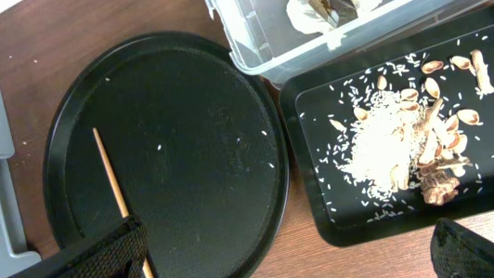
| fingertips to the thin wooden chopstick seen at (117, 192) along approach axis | 10.4 inches. |
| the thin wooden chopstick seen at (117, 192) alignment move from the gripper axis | 9.4 inches left; 7.5 inches down. |
